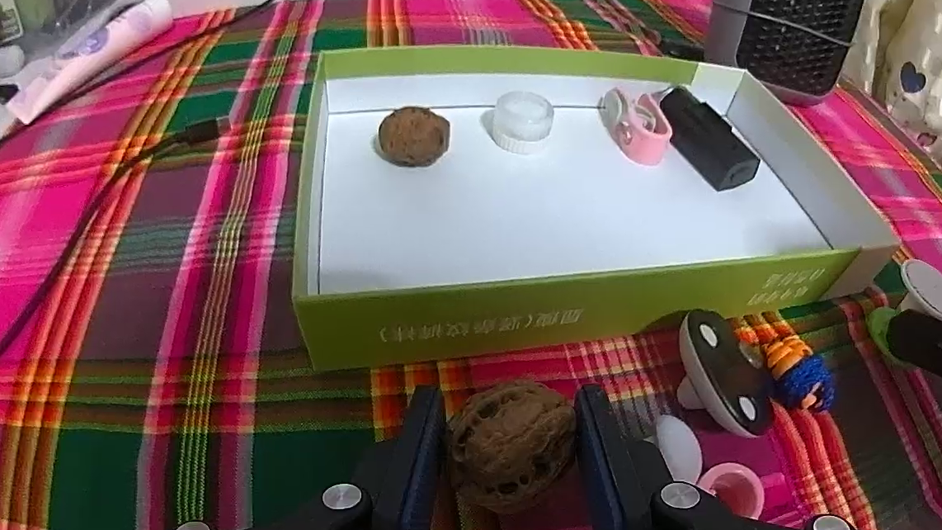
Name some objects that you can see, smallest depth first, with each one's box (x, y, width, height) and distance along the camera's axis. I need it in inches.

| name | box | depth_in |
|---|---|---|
| pink plastic cup | [698, 462, 67, 57] | 4.9 |
| orange blue braided toy | [762, 335, 74, 76] | 5.9 |
| green white box | [292, 46, 607, 325] | 7.4 |
| black power adapter | [661, 86, 99, 106] | 9.3 |

